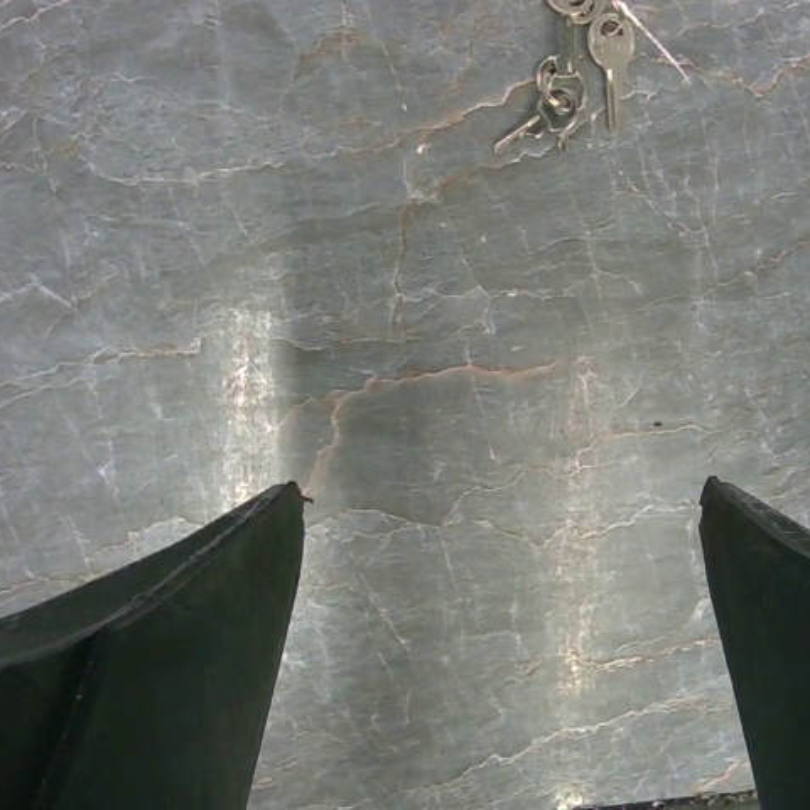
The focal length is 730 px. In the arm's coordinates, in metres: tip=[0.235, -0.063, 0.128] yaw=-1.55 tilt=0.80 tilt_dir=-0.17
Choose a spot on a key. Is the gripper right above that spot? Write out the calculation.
Key: pixel (613, 34)
Spot straight below the gripper: (443, 426)
Error right in the picture ~ 0.061 m
Error up in the picture ~ 0.140 m
Picture right, in the arm's axes = (cos(yaw), sin(yaw)) = (cos(-1.55), sin(-1.55)) = (0.021, -1.000)
Picture up, in the arm's axes = (-sin(yaw), cos(yaw)) = (1.000, 0.021)
Move = error right * picture right + error up * picture up = 0.061 * (0.021, -1.000) + 0.140 * (1.000, 0.021) = (0.141, -0.058) m
New position = tip + move = (0.235, -0.063) + (0.141, -0.058) = (0.376, -0.121) m
Length of the move = sqrt(0.141**2 + (-0.058)**2) = 0.152 m
Lined up (within 0.02 m)? 0.152 >= 0.02, so no
